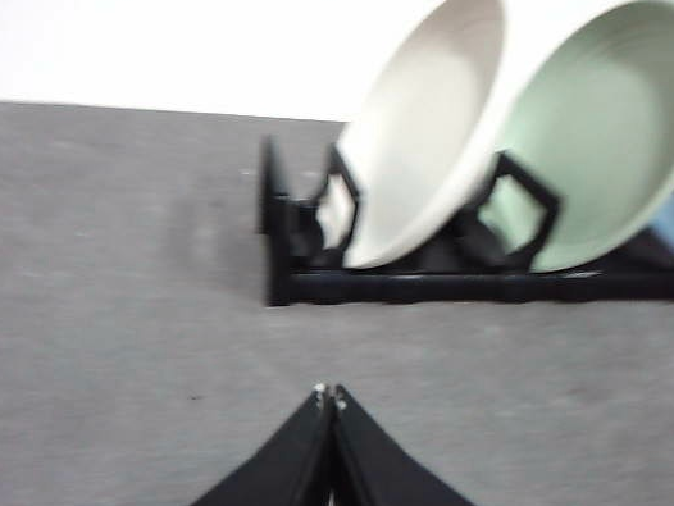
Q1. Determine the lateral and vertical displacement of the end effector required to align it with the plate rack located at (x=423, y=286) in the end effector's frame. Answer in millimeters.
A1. Right: 64 millimeters; down: 67 millimeters.

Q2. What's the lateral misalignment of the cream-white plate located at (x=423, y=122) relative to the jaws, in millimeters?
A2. Right: 67 millimeters.

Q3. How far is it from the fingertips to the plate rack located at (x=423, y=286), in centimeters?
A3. 27.6 centimeters.

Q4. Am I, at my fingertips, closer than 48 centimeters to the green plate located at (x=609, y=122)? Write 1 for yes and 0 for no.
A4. 1

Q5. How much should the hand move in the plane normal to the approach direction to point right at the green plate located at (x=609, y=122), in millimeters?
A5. Right: 201 millimeters; up: 36 millimeters.

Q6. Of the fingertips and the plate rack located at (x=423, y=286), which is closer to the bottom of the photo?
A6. The fingertips.

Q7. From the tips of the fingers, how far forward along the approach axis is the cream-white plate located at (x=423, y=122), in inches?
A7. 12.4 inches.

